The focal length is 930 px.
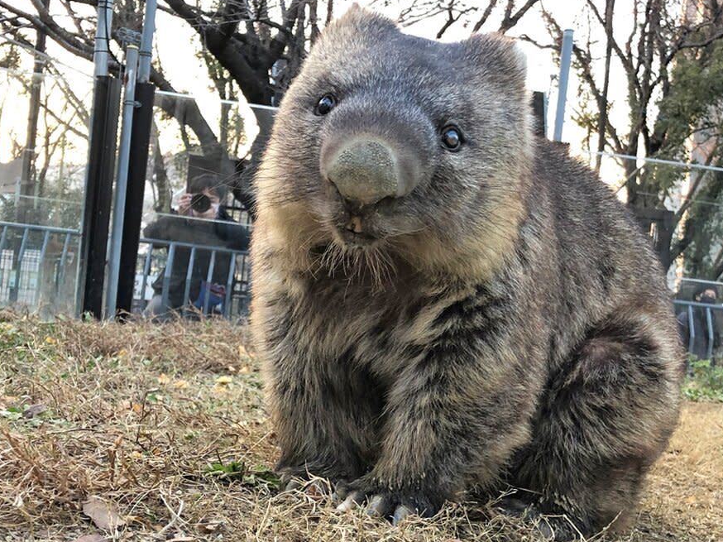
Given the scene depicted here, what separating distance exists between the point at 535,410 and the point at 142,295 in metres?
6.59

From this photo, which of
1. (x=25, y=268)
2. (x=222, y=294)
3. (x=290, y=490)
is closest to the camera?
(x=290, y=490)

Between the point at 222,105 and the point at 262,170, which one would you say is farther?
the point at 222,105

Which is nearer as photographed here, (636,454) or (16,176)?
(636,454)

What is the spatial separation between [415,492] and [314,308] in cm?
72

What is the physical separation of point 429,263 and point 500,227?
280mm

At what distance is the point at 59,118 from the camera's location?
8471 millimetres

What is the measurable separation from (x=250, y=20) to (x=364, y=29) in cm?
1023

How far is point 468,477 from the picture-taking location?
319cm

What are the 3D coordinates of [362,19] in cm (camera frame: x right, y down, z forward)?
(0, -91, 341)

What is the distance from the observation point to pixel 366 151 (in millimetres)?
2580

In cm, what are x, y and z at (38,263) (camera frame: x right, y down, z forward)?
(-285, -6, 830)

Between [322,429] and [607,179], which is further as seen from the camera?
[607,179]

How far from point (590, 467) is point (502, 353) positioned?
0.73 meters

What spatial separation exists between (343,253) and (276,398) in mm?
721

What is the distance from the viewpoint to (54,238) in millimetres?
8330

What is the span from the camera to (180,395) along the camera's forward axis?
471cm

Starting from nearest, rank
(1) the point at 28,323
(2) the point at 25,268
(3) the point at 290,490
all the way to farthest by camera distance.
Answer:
(3) the point at 290,490 < (1) the point at 28,323 < (2) the point at 25,268

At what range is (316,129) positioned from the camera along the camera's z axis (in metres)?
3.04

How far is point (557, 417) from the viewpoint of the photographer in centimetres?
355

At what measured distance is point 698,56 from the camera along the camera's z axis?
20029mm

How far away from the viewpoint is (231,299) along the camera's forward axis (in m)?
9.80

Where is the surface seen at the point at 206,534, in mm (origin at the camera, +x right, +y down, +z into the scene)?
(-430, 731, 2587)
